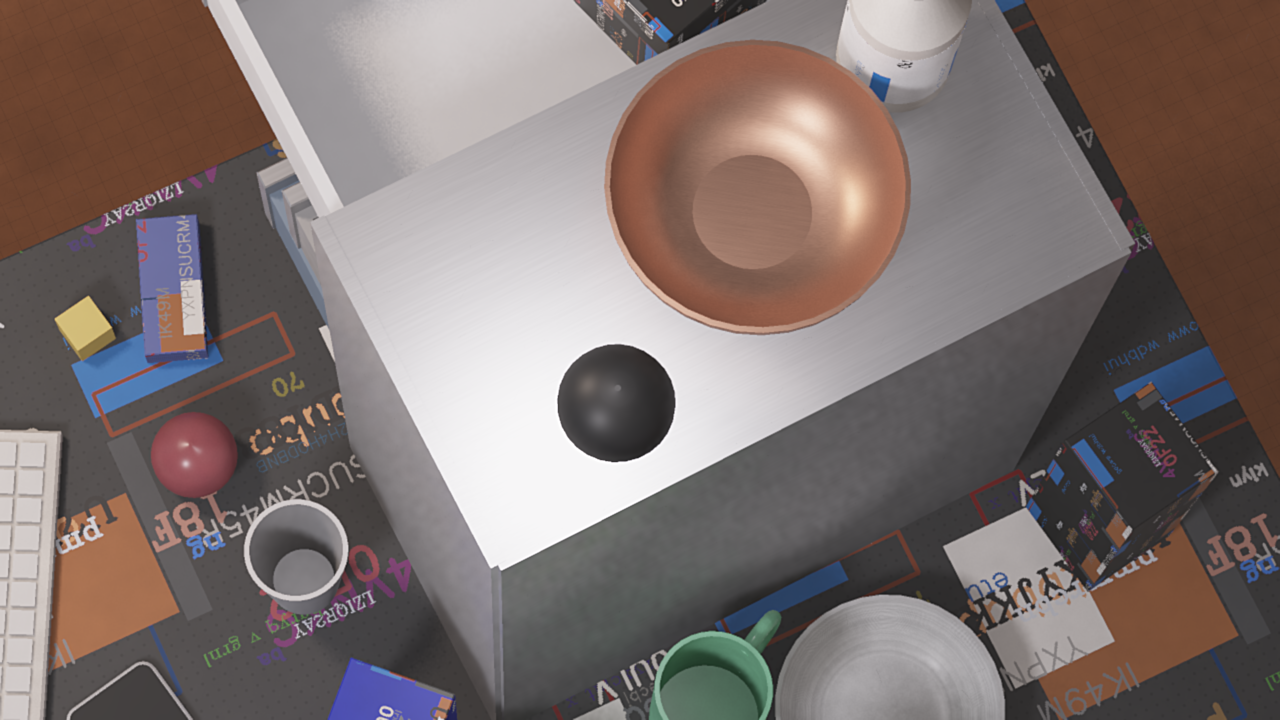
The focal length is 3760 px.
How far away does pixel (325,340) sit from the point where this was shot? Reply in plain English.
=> It's 256 centimeters away.
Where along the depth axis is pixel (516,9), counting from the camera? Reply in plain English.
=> 219 centimeters, roughly.
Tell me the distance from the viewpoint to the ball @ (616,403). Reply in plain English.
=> Around 196 centimeters.
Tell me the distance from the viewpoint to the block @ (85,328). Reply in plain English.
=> The depth is 253 centimeters.
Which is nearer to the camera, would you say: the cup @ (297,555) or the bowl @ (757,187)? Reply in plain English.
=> It looks like the bowl is nearer.
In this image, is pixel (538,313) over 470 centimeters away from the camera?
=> no
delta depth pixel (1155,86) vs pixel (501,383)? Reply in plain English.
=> About 135 centimeters.
